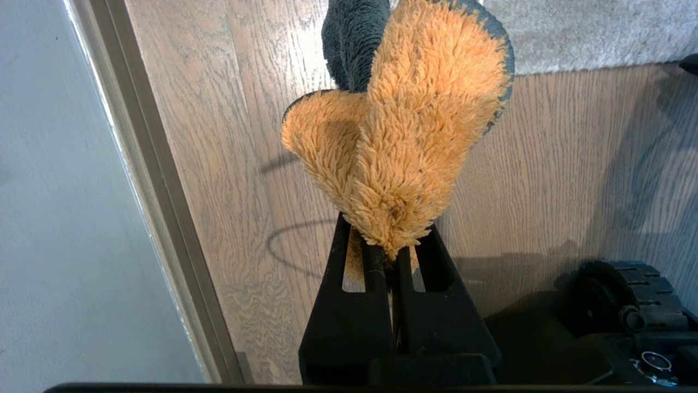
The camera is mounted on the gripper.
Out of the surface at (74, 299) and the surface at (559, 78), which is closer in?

the surface at (74, 299)

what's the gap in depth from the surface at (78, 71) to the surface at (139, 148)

64 millimeters

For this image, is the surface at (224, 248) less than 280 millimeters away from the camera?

no

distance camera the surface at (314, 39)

417 millimeters

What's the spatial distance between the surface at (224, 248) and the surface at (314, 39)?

324 millimeters

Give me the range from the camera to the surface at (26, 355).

286 millimeters

